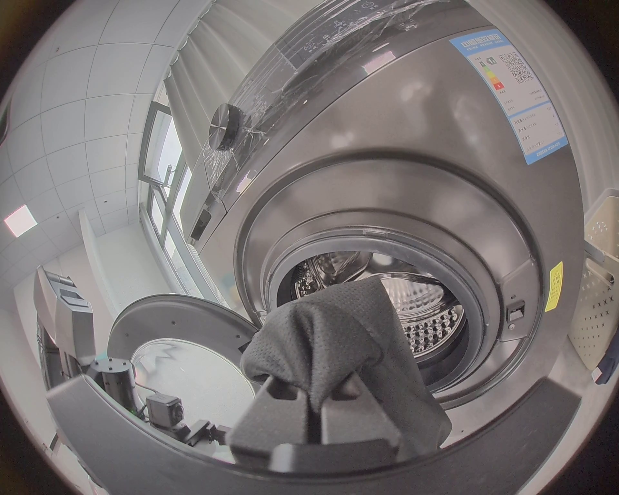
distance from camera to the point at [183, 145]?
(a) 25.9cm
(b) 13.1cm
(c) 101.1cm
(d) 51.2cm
(c) 101.1cm
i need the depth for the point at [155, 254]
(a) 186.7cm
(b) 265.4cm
(b) 265.4cm
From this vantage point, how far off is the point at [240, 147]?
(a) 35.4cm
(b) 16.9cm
(b) 16.9cm
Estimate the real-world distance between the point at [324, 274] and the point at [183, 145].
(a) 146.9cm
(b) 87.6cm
(a) 146.9cm
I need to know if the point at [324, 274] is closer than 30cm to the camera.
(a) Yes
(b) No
(b) No
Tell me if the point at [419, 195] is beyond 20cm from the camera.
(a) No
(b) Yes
(a) No
